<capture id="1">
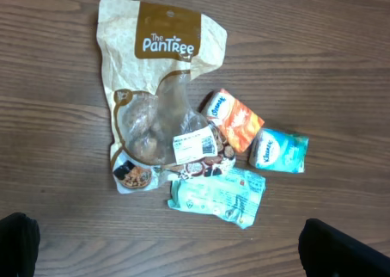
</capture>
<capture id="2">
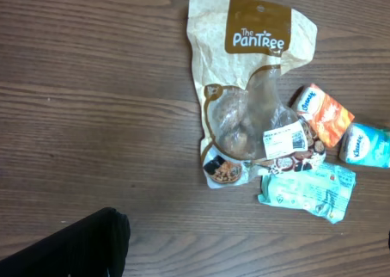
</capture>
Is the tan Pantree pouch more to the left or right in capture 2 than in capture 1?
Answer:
Right
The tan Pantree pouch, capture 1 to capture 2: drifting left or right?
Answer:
Right
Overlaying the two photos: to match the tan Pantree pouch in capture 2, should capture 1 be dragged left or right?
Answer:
Right
